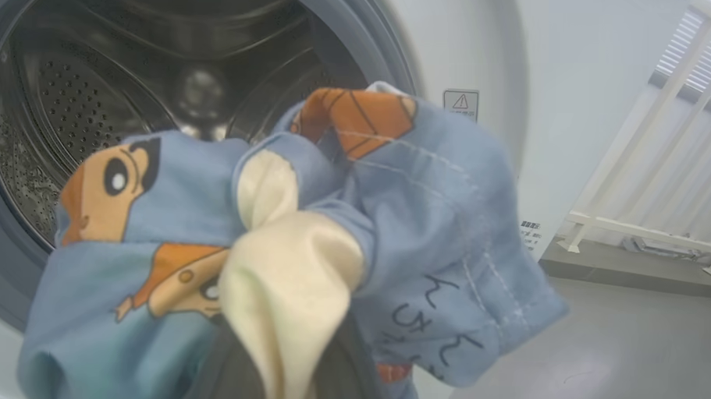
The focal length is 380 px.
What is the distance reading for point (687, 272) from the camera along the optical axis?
179.0 centimetres

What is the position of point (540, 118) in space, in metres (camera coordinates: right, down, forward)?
(0.122, -0.054, 0.276)

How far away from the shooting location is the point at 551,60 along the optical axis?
0.840 feet

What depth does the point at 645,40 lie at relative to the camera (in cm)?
26.6

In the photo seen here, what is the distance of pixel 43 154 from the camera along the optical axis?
49.3 cm

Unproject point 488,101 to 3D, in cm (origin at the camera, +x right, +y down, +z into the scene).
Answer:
(8.9, -6.6, 27.6)

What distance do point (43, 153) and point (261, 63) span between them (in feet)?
1.134

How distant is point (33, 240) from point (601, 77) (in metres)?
0.445

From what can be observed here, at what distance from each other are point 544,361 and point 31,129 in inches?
49.75

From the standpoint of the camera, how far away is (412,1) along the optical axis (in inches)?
9.20

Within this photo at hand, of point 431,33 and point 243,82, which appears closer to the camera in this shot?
point 431,33

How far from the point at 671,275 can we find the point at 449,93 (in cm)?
192.6

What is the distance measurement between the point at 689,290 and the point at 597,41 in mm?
2042

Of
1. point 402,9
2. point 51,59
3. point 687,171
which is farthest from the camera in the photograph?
point 687,171

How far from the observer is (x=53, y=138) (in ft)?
1.623

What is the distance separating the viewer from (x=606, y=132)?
296 mm

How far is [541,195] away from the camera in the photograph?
30.9 centimetres

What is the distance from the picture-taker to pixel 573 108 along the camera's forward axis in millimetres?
278

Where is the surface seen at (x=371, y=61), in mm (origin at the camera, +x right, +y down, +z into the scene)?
(9, -84, 239)

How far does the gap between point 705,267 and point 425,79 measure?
89.02 inches

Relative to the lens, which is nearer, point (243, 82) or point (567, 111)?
point (567, 111)

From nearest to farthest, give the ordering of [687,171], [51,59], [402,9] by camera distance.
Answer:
[402,9] < [51,59] < [687,171]

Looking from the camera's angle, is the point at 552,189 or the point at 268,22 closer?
the point at 552,189
